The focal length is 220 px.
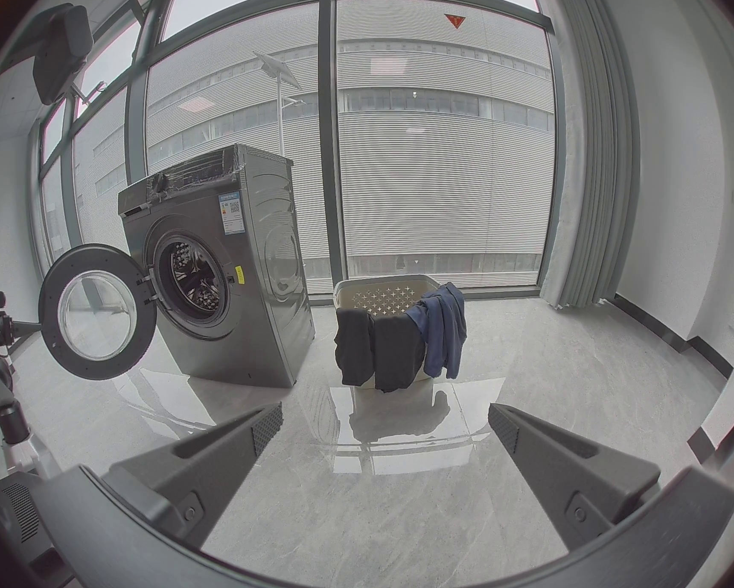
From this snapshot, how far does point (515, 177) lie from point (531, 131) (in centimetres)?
33.6

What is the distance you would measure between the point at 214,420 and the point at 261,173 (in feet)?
2.83

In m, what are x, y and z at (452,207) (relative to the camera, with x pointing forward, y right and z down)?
(1.238, 0.516, -0.528)

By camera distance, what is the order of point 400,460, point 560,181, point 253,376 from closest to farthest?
point 400,460
point 253,376
point 560,181

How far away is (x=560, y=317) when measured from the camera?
109.4 cm

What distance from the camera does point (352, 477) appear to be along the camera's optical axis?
0.50m

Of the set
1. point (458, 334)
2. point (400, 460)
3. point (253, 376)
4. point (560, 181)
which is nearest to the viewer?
point (400, 460)

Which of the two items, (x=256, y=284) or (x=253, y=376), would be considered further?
(x=253, y=376)

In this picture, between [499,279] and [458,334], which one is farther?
[499,279]

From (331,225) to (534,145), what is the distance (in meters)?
1.40

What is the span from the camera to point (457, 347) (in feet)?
2.25

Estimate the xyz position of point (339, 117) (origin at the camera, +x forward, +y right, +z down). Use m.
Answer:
(1.038, -0.165, -0.984)

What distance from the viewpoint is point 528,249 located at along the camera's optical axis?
132.6cm

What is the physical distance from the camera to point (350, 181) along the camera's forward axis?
1.20 m

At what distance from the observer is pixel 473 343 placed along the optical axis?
0.99m

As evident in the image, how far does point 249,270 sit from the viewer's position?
0.59 m

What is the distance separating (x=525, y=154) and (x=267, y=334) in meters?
1.71

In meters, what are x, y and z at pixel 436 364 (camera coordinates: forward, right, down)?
(0.684, 0.225, 0.231)

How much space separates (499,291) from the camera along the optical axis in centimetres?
139.8

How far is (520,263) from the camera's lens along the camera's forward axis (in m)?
1.37

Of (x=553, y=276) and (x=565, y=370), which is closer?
(x=565, y=370)

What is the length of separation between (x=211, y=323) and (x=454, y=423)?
89.0 cm

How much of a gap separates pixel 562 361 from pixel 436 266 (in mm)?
913
